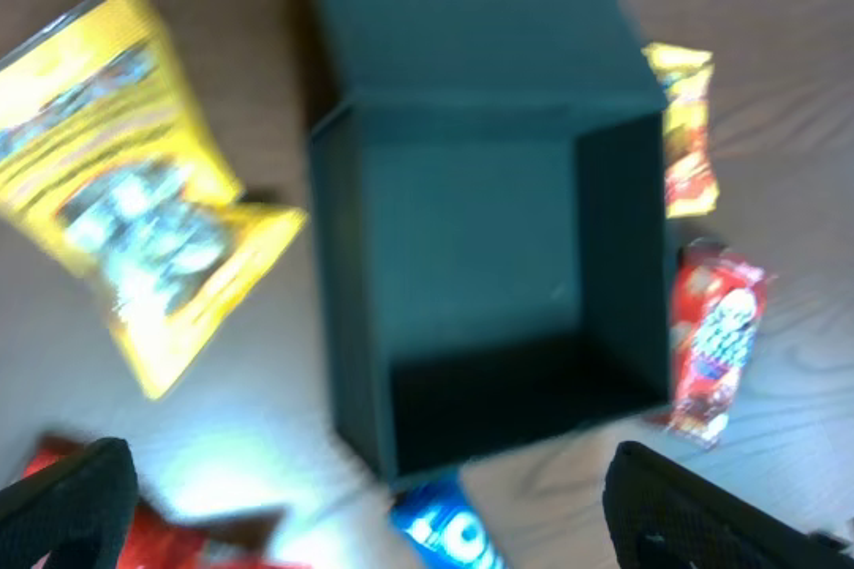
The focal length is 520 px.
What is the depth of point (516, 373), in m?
0.36
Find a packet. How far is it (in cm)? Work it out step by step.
Location: (68, 135)
Edge pixels: (13, 52), (238, 300)
Apparent size = sqrt((238 - 13)**2 + (300 - 52)**2) = 335 px
Real size ~ 15.4 cm
Distance from the camera = focal length * real size / apparent size = 520 * 15.4 / 335 = 23.9 cm
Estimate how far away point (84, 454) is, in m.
0.08
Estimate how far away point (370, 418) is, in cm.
25.0
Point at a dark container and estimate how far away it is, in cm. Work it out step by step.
Location: (486, 163)
Edge pixels: (318, 246), (664, 226)
Apparent size = sqrt((664 - 318)**2 + (246 - 226)**2) = 347 px
Real size ~ 20.5 cm
Distance from the camera = focal length * real size / apparent size = 520 * 20.5 / 347 = 30.7 cm
